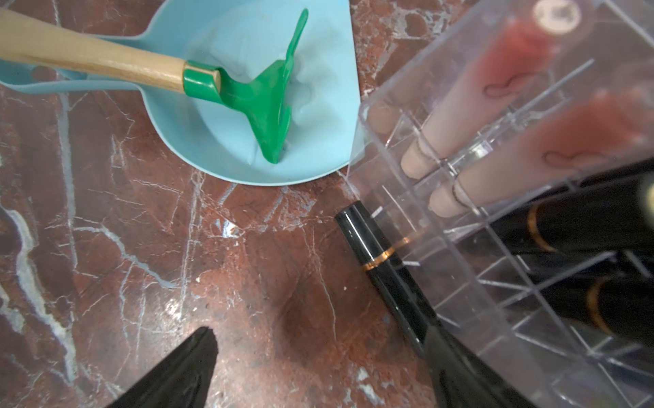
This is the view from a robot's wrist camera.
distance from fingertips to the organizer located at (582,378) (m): 0.14
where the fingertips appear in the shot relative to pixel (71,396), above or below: above
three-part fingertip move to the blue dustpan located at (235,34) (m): 0.06 to the left; 0.12 up; 0.14 forward
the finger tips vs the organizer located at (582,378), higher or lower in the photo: higher
